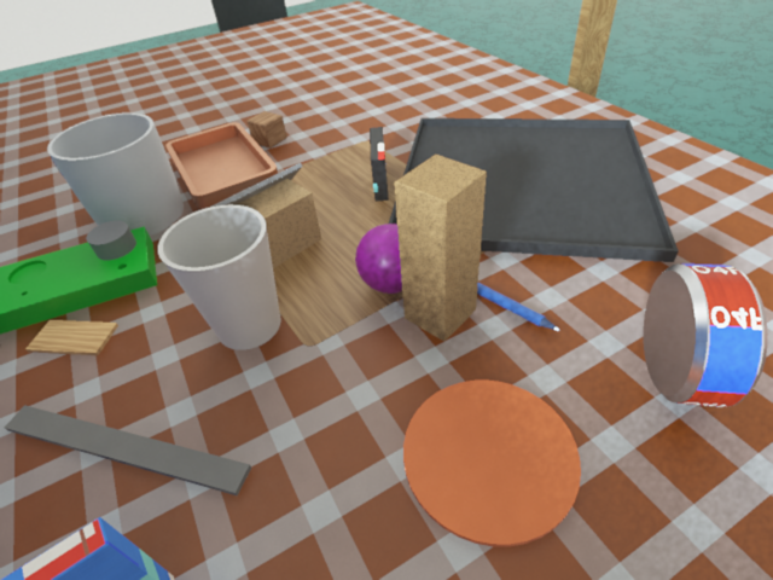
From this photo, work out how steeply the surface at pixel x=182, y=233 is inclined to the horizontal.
roughly 83°

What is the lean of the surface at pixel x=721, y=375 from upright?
roughly 17°

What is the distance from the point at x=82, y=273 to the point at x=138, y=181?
roughly 0.098m

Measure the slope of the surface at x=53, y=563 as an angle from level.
roughly 0°

